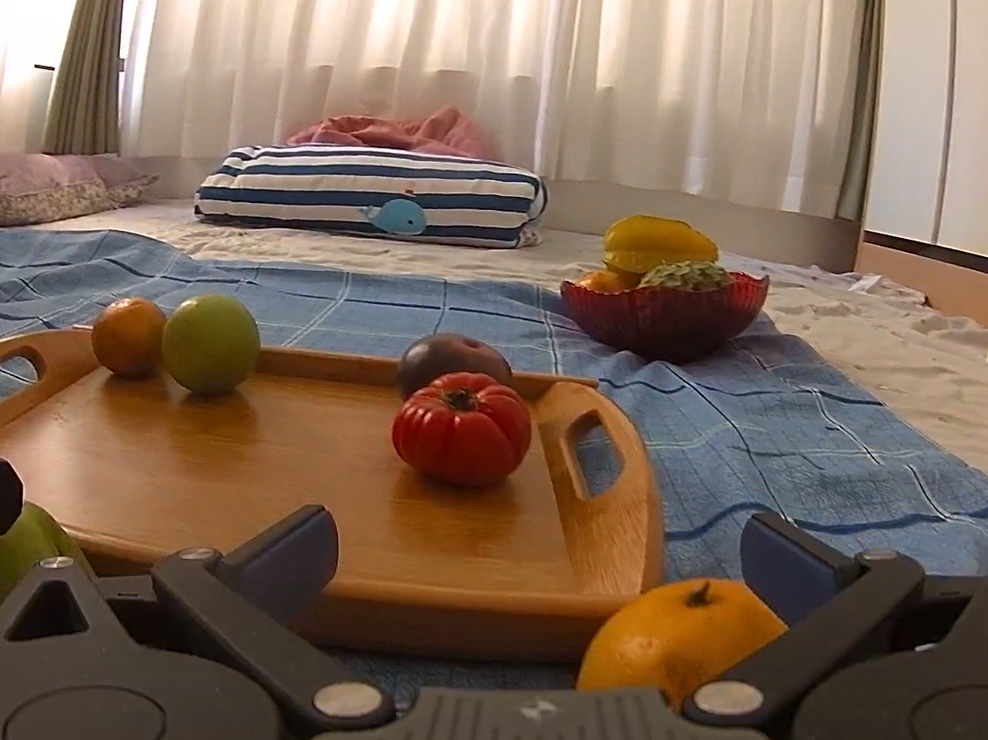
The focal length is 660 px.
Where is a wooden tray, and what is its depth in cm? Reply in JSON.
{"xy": [516, 569], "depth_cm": 23.6}
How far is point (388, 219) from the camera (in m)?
1.187
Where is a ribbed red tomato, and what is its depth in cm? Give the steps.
Location: (463, 431)
Endpoints: (401, 405), (528, 449)
Size in the image = sqrt((528 - 401)^2 + (449 - 405)^2) = 134 px
Physical size: about 6.1 cm
Depth = focal length * physical size / size in the image = 660 * 6.1 / 134 = 30.0 cm
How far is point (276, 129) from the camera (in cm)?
161.5
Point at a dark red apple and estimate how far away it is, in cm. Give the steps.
Location: (434, 356)
Endpoints: (398, 368), (502, 355)
Size in the image = sqrt((502 - 398)^2 + (368 - 355)^2) = 105 px
Physical size: about 5.8 cm
Depth = focal length * physical size / size in the image = 660 * 5.8 / 105 = 36.5 cm
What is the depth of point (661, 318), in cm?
59.5
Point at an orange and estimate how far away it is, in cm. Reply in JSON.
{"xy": [128, 332], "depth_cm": 33.9}
